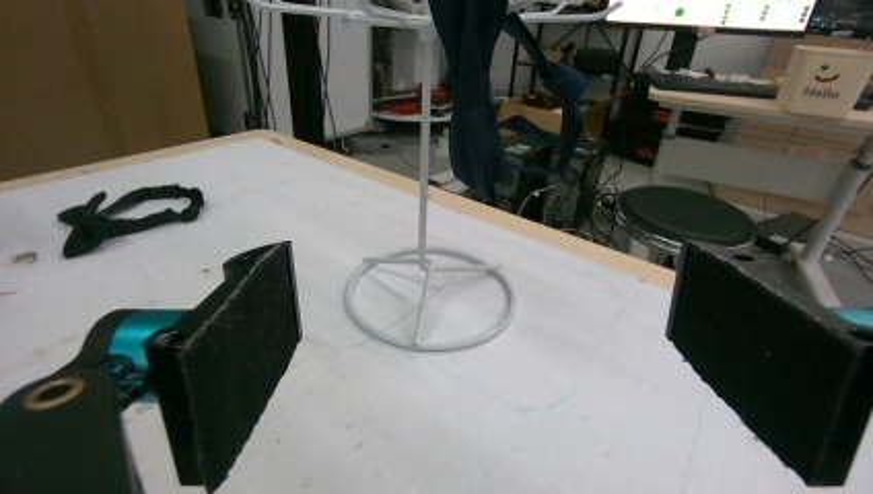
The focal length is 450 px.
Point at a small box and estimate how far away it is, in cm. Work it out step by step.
Pixel: (828, 73)
Edges: (820, 116), (829, 49)
Span in the image = √((829 - 820)² + (116 - 49)²) = 68 px
Real span ≈ 15.2 cm
Distance from the camera = focal length · real span / span in the image = 450 · 15.2 / 68 = 100.6 cm
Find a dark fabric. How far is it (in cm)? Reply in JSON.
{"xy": [95, 227], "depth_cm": 39.9}
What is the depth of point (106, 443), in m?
0.047
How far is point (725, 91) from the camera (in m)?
1.262
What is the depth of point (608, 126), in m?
2.715
